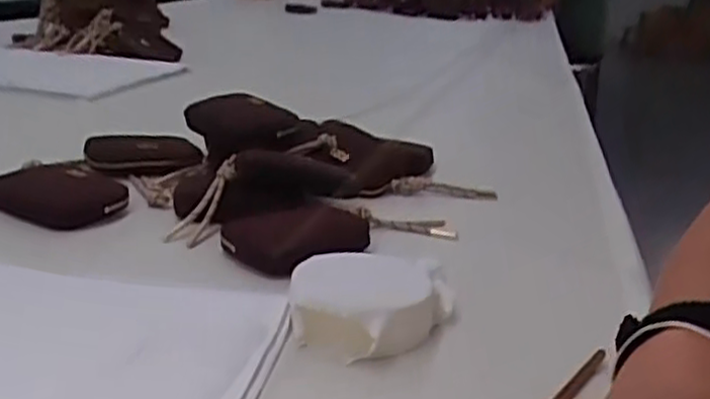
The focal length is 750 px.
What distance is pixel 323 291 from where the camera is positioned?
0.573m

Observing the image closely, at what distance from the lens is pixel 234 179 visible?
0.701 metres

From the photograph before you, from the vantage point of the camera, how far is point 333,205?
2.240 ft

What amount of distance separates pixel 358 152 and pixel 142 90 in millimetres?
617

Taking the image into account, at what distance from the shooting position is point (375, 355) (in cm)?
47.3

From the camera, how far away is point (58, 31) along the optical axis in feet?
4.886

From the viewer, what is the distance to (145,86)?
1.358m

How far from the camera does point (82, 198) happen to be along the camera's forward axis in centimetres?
66.3

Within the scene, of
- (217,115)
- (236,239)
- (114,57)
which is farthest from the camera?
(114,57)

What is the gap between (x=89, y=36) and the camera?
148.4 centimetres

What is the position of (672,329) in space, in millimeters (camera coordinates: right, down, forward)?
(129, 53, 306)

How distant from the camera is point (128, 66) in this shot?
148.0 cm

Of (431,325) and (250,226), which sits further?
(250,226)

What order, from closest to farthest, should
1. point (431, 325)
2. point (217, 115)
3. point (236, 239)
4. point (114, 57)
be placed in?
point (431, 325)
point (236, 239)
point (217, 115)
point (114, 57)

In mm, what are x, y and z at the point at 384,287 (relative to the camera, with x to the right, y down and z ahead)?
(24, 70, 604)

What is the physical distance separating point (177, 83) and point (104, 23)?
18.1cm

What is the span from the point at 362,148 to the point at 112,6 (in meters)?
0.736

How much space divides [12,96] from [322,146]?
1.601ft

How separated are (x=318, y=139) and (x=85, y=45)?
0.878 m

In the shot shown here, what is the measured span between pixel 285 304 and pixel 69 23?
118.7 cm

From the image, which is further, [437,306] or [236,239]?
[236,239]

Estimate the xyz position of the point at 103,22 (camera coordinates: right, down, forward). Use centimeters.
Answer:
(-48.9, -34.3, 145.8)

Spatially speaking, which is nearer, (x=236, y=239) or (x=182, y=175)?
(x=236, y=239)
